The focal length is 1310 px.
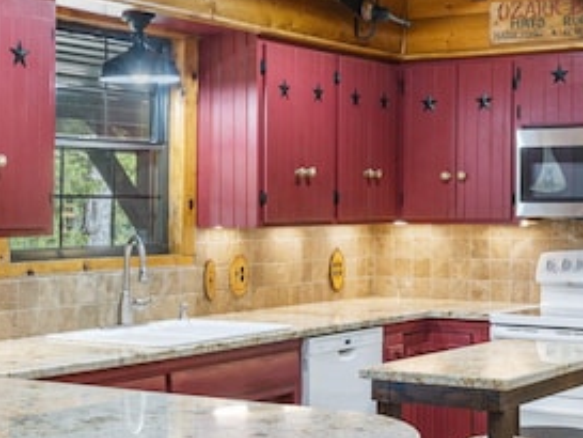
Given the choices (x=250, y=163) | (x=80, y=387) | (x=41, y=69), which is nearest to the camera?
(x=80, y=387)

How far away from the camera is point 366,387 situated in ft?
19.2

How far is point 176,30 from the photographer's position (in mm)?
5705

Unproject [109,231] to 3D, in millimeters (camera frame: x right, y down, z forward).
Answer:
(-760, 54, 5476)

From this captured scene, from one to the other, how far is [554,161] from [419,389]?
255 cm

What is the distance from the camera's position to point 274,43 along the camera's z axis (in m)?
5.82

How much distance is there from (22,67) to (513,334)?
9.01ft

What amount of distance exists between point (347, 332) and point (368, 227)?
148cm

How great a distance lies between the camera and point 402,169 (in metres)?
6.79

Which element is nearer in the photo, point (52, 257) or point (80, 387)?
point (80, 387)

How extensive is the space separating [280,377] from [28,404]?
2053 millimetres

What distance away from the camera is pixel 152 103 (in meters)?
5.71

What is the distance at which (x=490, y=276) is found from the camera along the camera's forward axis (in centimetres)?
685

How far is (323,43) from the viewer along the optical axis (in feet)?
20.2

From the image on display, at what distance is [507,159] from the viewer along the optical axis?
6.48 meters

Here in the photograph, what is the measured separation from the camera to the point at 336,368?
5.62 metres

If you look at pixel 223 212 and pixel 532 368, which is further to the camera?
pixel 223 212

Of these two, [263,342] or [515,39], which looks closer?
[263,342]

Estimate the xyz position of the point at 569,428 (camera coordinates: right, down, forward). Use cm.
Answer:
(124, 93, 588)

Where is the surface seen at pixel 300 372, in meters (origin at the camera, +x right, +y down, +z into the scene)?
(0.03, 0.64, 5.43)

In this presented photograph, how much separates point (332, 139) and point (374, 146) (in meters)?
0.42

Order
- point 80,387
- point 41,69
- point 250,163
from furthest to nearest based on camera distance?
point 250,163 → point 41,69 → point 80,387

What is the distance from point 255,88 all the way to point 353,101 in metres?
0.82
